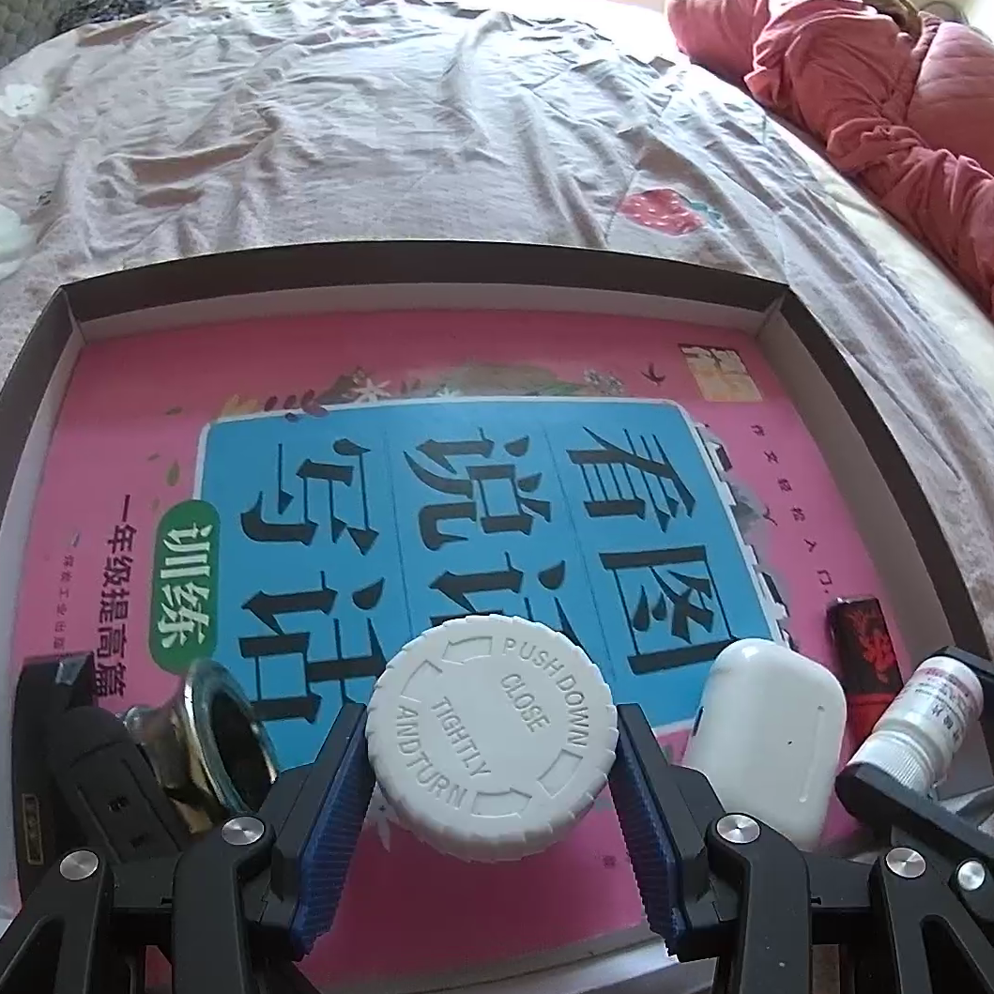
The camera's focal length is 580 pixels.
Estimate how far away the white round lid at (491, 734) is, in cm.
11.1
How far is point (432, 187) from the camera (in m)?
0.255
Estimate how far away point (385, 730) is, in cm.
10.4
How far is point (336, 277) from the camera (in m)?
0.183
